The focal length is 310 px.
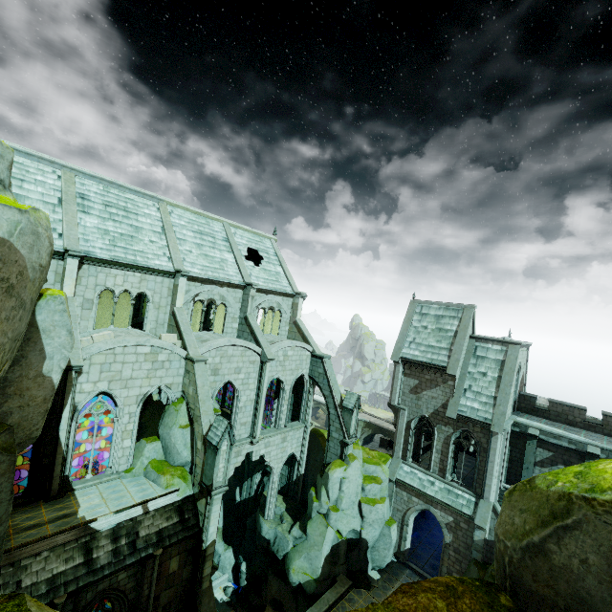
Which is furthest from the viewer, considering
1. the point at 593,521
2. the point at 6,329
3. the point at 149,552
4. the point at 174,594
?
the point at 174,594

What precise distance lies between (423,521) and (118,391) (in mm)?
30537

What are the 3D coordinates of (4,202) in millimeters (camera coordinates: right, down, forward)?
(-8049, -2768, 8164)

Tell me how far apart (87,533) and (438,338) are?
2515cm

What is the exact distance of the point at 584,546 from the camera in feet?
12.7

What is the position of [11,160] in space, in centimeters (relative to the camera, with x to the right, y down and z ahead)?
(-881, -437, 917)

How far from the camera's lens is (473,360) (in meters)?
24.8

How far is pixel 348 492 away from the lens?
75.4ft

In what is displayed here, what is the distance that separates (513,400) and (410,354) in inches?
378

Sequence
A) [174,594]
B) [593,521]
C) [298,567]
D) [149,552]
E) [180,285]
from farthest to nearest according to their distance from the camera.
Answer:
1. [298,567]
2. [180,285]
3. [174,594]
4. [149,552]
5. [593,521]

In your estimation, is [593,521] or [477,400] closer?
[593,521]

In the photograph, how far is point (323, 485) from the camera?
2319cm

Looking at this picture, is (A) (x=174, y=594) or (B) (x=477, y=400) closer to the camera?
(A) (x=174, y=594)

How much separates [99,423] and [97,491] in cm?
1642

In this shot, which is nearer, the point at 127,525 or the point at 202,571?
the point at 127,525

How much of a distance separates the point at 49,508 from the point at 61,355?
8.03 meters

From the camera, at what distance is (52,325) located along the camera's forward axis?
1060 cm

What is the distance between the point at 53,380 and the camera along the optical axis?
10797 millimetres

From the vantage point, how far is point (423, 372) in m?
25.9

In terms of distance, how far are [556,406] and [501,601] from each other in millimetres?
27700

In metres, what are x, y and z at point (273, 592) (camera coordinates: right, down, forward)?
(-2.57, 22.97, 24.55)

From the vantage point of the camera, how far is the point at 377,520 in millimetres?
22844

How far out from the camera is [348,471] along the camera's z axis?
76.1ft
